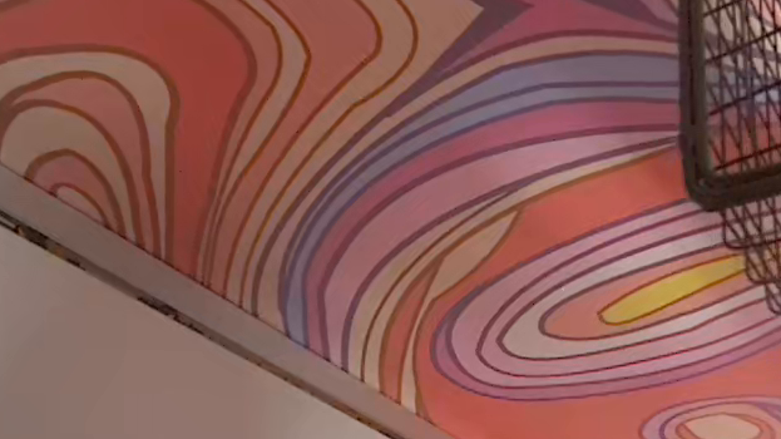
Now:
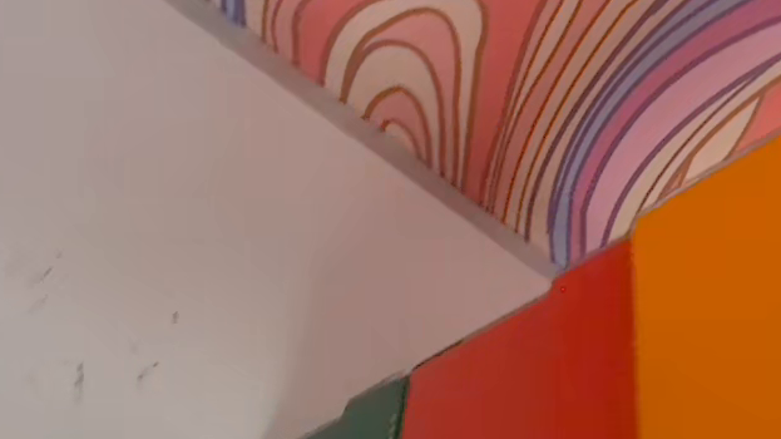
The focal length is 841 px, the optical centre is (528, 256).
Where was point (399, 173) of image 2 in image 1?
[67, 263]
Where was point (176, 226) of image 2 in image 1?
out of view
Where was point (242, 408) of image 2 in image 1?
out of view
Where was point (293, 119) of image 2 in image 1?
out of view
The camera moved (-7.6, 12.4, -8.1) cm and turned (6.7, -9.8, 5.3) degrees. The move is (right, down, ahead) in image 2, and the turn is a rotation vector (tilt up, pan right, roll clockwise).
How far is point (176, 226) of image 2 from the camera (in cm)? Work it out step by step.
In image 1: out of view, so can't triangulate
Depth: about 41.1 cm
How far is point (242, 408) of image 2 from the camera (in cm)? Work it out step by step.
In image 1: out of view, so can't triangulate
Depth: about 39.8 cm
